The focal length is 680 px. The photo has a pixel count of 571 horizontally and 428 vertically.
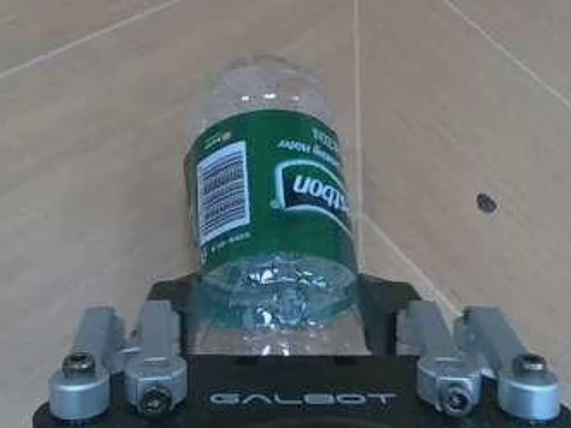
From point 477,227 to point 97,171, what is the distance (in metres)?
0.17

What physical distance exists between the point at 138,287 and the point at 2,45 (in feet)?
0.43

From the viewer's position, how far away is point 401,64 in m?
0.34

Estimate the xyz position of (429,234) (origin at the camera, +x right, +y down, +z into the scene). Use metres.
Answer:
(0.061, 0.008, 0.293)

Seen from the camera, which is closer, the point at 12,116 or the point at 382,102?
the point at 12,116

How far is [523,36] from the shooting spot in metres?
0.37

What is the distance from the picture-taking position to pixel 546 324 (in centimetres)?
28.5

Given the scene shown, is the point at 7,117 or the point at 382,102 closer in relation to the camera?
the point at 7,117

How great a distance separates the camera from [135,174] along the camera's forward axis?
0.27m

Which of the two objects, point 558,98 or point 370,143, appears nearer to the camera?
point 370,143

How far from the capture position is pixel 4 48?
11.34 inches

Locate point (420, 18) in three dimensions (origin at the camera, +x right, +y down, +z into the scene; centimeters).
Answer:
(7.3, -10.7, 36.1)

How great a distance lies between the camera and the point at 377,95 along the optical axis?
1.070 ft

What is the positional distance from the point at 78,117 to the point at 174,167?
0.05 m

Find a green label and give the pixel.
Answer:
(272, 198)

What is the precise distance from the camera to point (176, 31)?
0.32m

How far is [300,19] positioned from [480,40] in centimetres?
10.1

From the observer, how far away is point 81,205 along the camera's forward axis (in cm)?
26.0
